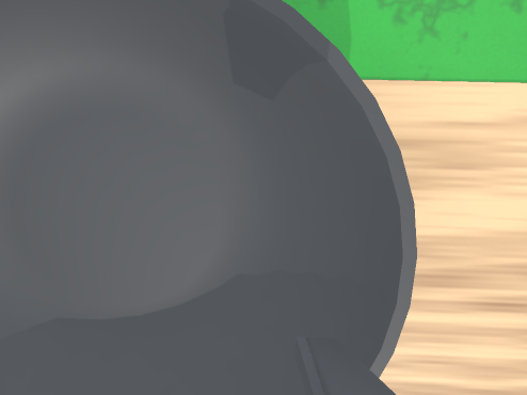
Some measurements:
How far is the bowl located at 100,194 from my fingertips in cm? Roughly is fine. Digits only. 5
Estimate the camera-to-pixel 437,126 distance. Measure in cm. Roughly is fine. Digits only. 15
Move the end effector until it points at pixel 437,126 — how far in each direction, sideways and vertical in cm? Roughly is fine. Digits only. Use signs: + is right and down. (+8, -3)
